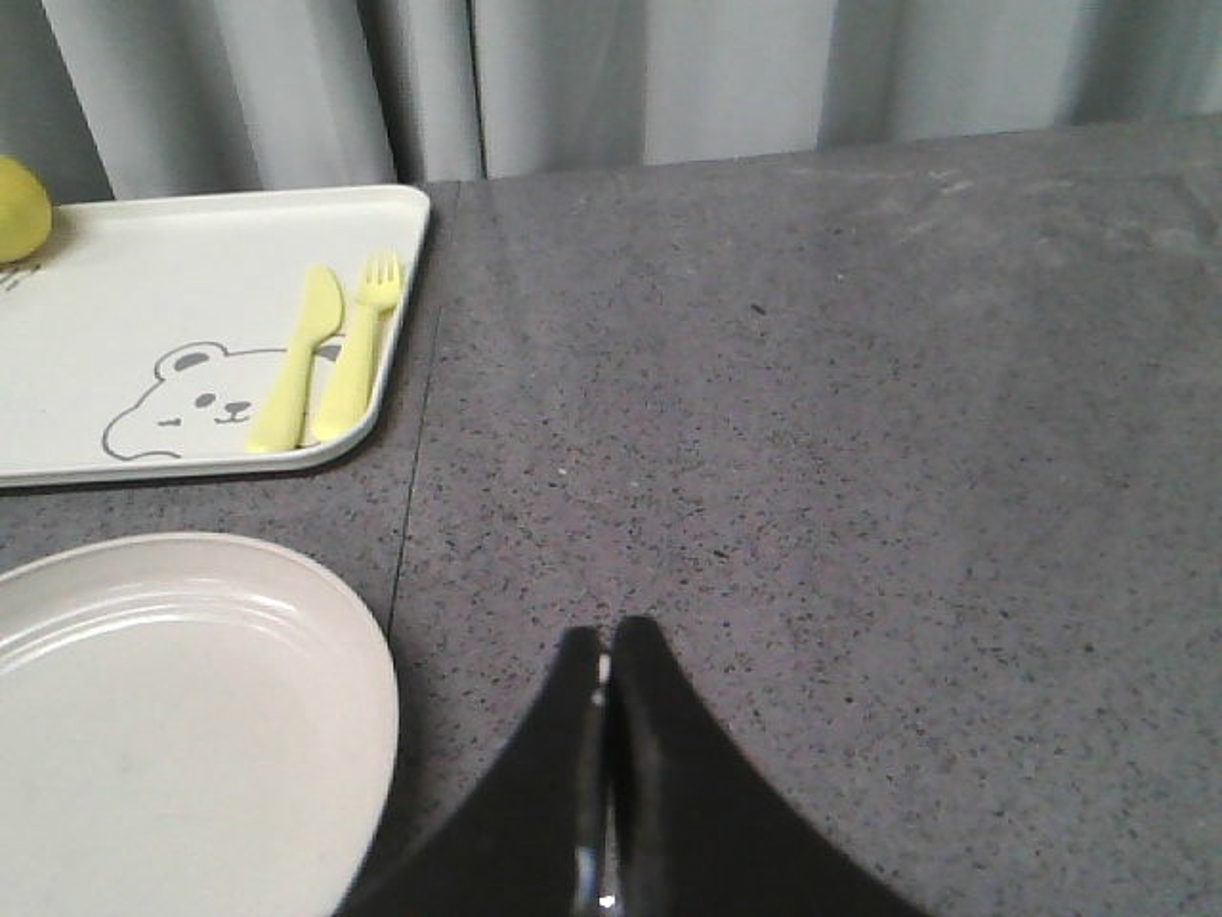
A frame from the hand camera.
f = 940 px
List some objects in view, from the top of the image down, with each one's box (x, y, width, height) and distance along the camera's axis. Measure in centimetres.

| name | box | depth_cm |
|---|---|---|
| white tray | [0, 185, 430, 302] | 50.0 |
| yellow fork | [311, 252, 92, 189] | 43.5 |
| yellow knife | [246, 266, 98, 187] | 42.8 |
| white oval plate | [0, 533, 397, 384] | 32.0 |

